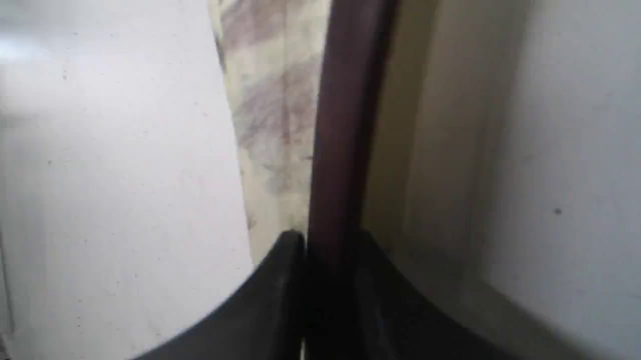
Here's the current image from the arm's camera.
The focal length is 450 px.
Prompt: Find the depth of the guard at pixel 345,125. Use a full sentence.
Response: The distance between the lens and the guard at pixel 345,125 is 3.3 inches.

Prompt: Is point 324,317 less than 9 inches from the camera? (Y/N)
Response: Y

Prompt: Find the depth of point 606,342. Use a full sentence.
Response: The camera sees point 606,342 at a depth of 3.4 inches.

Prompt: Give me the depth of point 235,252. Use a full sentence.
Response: The camera is separated from point 235,252 by 7.3 inches.

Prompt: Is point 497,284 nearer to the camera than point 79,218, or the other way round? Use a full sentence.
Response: The nearer to the camera, of point 79,218 and point 497,284, is point 497,284.

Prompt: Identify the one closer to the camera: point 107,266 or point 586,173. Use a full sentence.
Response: Of point 586,173 and point 107,266, the one nearer the lens is point 586,173.

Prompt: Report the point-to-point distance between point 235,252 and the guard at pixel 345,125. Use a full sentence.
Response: As the crow flies, point 235,252 to the guard at pixel 345,125 is 4.7 inches.

